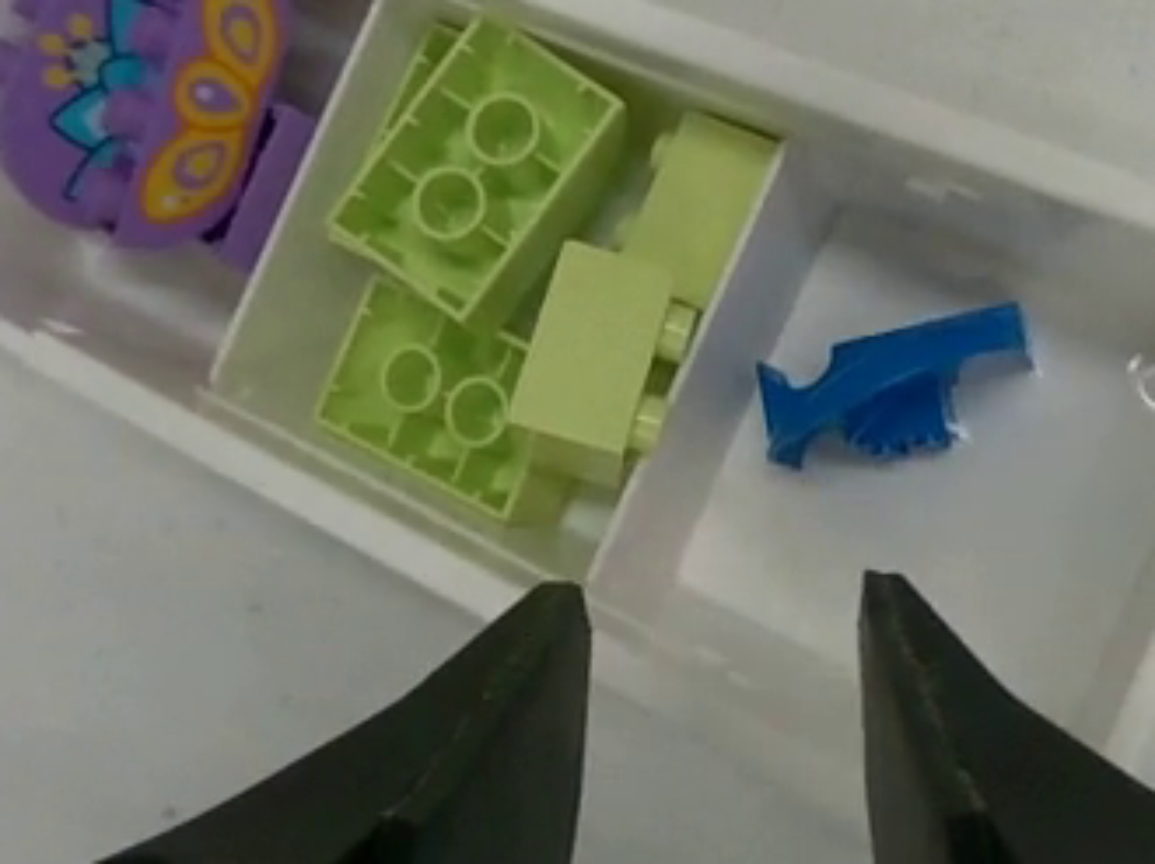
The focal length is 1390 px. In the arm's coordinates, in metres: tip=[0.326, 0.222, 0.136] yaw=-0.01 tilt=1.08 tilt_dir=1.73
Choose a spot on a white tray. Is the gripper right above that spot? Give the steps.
White tray: pixel (1079, 543)
Where the gripper would land: (926, 635)
Error right in the picture ≈ 0.028 m
Error up in the picture ≈ 0.016 m
Picture right, in the arm's axes = (cos(yaw), sin(yaw)) = (cos(-0.01), sin(-0.01)) = (1.000, -0.010)
Picture up, in the arm's axes = (-sin(yaw), cos(yaw)) = (0.010, 1.000)
Move = error right × picture right + error up × picture up = 0.028 × (1.000, -0.010) + 0.016 × (0.010, 1.000) = (0.028, 0.016) m
Target = tip + move = (0.326, 0.222) + (0.028, 0.016) = (0.354, 0.238) m
Distance to move = √(0.028² + 0.016²) = 0.032 m
Lined up (within 0.02 m)? 0.032 ≥ 0.02, so no
